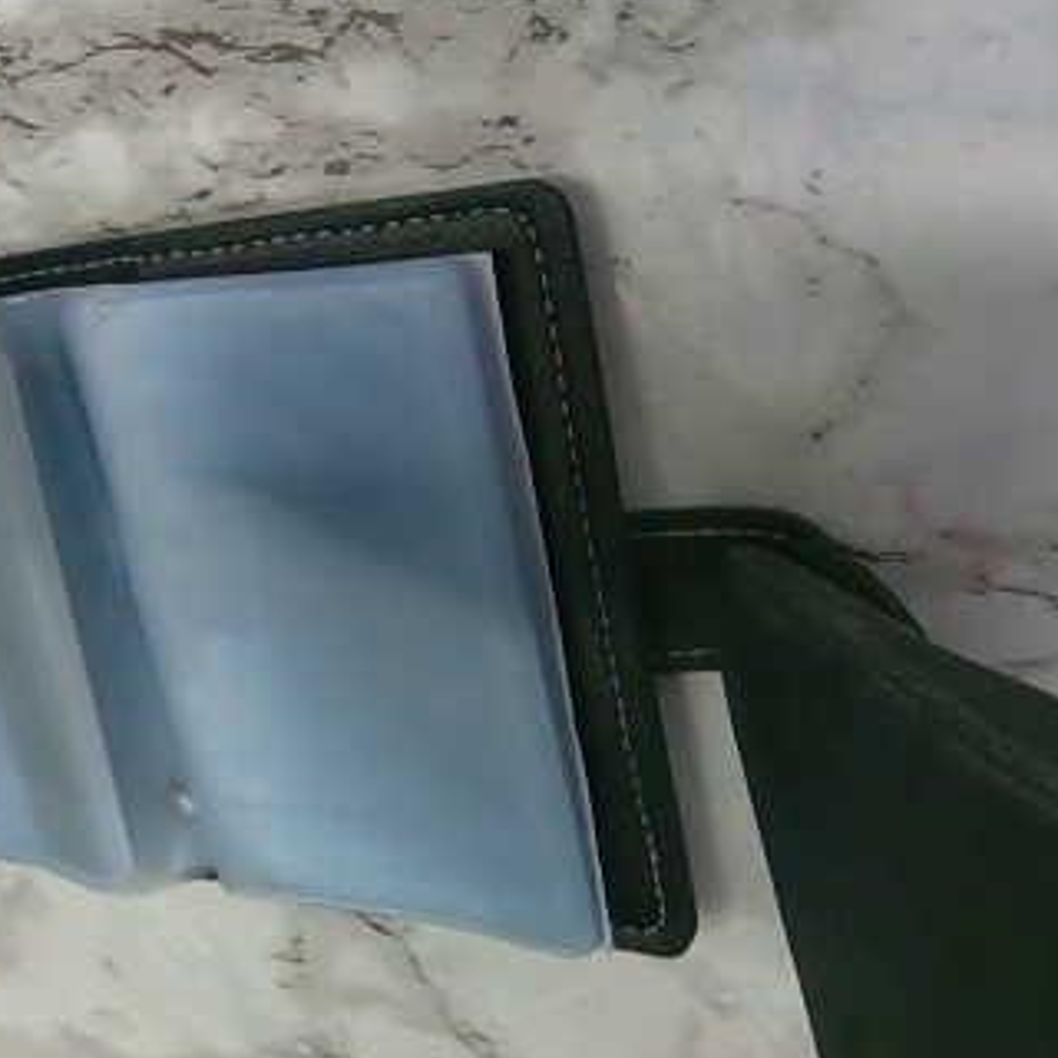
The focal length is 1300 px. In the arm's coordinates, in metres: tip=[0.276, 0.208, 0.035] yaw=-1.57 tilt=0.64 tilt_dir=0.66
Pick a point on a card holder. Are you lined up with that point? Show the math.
Card holder: at (256, 487)
Where the gripper would land if lowered vertically: (375, 542)
Gap right in the picture ~ -0.017 m
Gap up in the picture ~ 0.004 m
Picture right, in the arm's axes = (cos(yaw), sin(yaw)) = (cos(-1.57), sin(-1.57)) = (0.001, -1.000)
Picture up, in the arm's axes = (-sin(yaw), cos(yaw)) = (1.000, 0.001)
Move = gap right * picture right + gap up * picture up = -0.017 * (0.001, -1.000) + 0.004 * (1.000, 0.001) = (0.004, 0.017) m
Goal = tip + move = (0.276, 0.208) + (0.004, 0.017) = (0.280, 0.225) m
Distance to move = sqrt(0.004**2 + 0.017**2) = 0.017 m
Lined up (within 0.02 m)? 0.017 < 0.02, so yes
